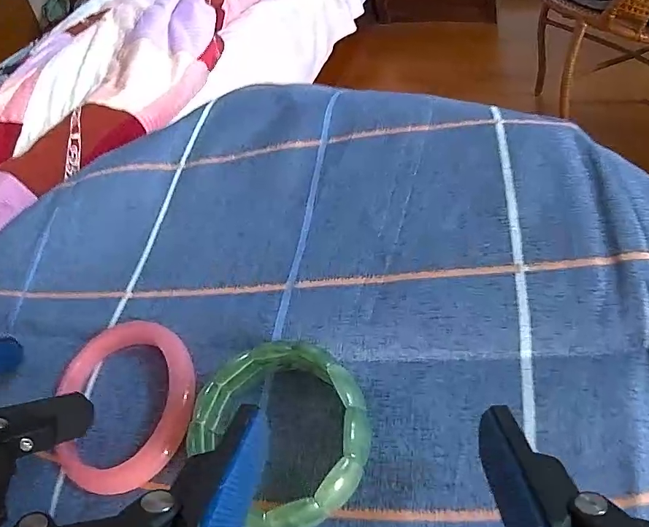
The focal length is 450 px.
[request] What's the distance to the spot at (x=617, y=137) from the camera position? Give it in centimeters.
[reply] Its depth is about 101.2 centimeters.
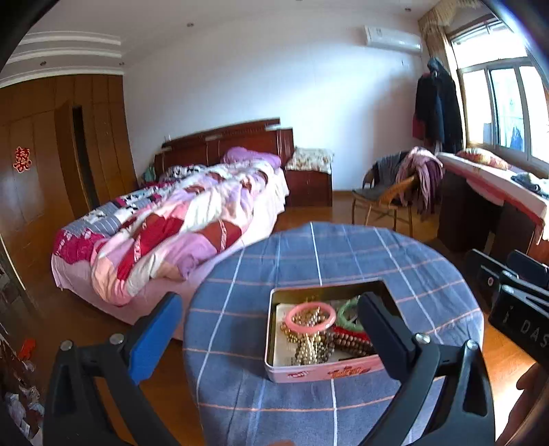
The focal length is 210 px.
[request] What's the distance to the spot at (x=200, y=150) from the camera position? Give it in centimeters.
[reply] Its depth is about 248.2 centimeters.
